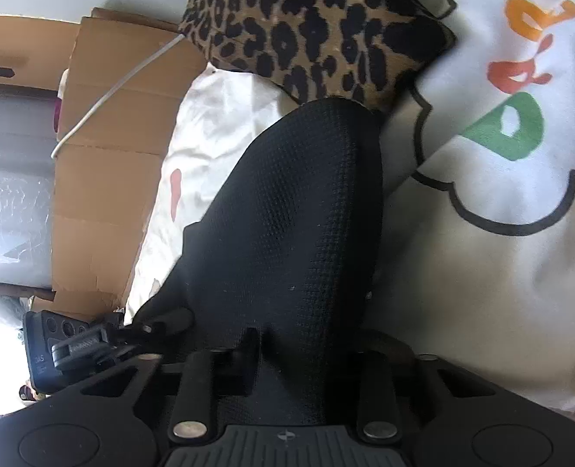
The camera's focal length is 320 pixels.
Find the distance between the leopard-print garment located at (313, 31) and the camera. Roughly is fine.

16 centimetres

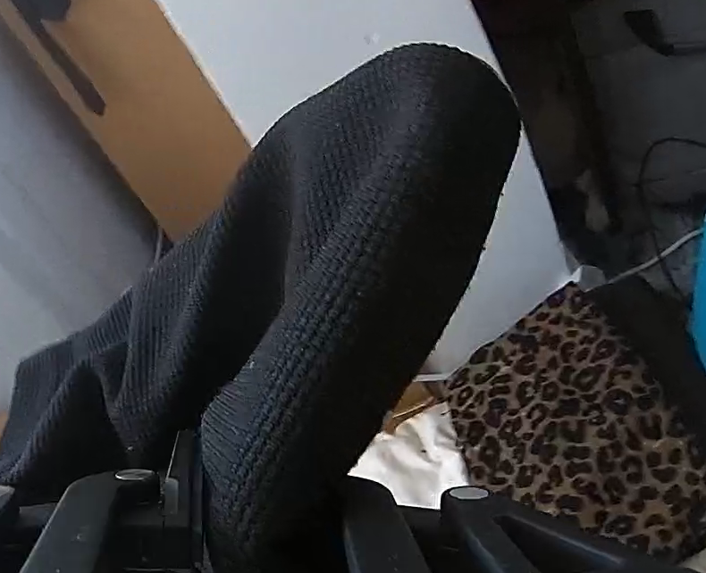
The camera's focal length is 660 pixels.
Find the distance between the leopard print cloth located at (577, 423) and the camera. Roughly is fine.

57 centimetres

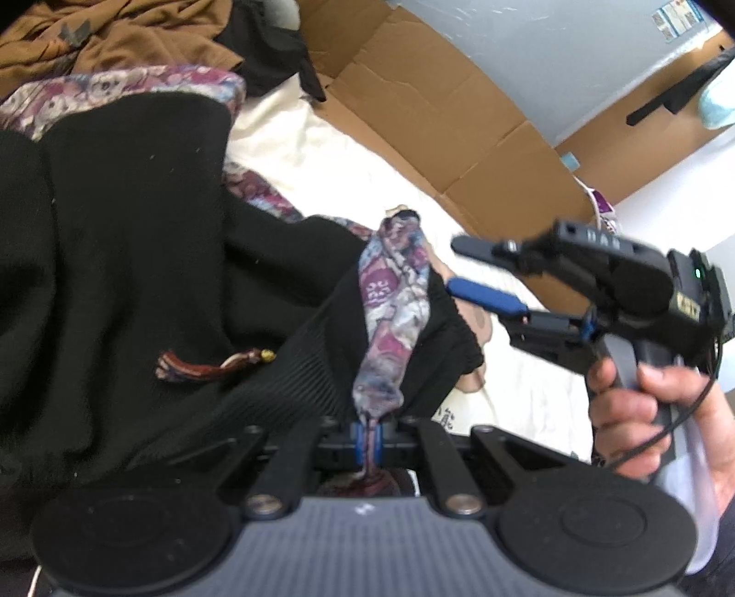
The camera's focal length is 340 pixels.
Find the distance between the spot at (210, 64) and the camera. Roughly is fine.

22 centimetres

